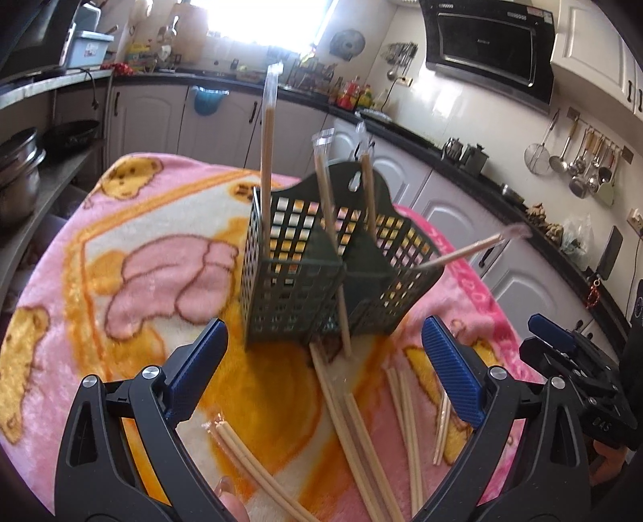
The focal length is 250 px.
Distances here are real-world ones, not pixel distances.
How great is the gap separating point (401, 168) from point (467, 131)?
26.44 inches

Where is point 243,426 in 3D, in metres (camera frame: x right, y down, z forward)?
(-0.060, 0.131, 0.151)

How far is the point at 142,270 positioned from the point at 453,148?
1360 mm

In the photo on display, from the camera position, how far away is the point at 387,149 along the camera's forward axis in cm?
100.6

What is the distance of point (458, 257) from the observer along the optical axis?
199 millimetres

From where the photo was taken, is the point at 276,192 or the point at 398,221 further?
the point at 398,221

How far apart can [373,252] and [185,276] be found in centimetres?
19.9

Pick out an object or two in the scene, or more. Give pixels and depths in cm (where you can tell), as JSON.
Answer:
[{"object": "dark green mesh utensil basket", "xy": [306, 261]}, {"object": "pink cartoon-bear blanket", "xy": [133, 257], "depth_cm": 22.9}]

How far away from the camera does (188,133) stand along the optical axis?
1.04 metres

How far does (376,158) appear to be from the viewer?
1064 mm

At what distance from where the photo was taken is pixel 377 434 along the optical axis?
176 millimetres

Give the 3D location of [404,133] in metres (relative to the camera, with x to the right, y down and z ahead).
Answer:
(0.403, -0.595, 1.052)

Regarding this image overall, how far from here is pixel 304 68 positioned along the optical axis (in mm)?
1436

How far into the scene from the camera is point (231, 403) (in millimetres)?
163

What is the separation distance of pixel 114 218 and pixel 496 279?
0.95 m

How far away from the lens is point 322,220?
0.739ft

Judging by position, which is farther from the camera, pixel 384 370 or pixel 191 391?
pixel 384 370

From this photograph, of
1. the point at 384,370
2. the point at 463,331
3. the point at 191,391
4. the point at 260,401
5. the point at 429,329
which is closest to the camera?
the point at 191,391
